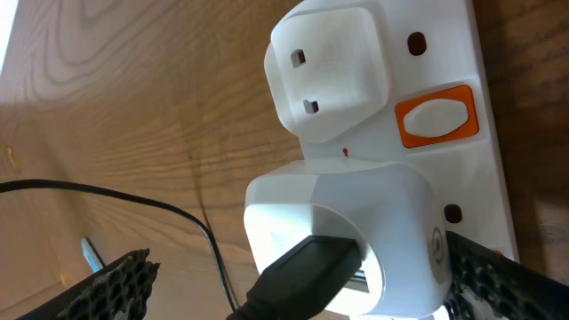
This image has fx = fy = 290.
Aligning the TCP with the white plug seen at (x=324, y=59) requires a shift to the right.
The TCP must translate sideways to align with the white adapter seen at (x=374, y=68), by 2.9 cm right.
Measured at the fingertips, my distance to the black plug seen at (x=299, y=284) is 3.4 cm.
From the hand camera's perspective, the white adapter seen at (x=374, y=68) is offset from the gripper centerline by 6.0 cm up.
For the fingertips to be even with the white adapter seen at (x=374, y=68), the arm must advance 2.1 cm.
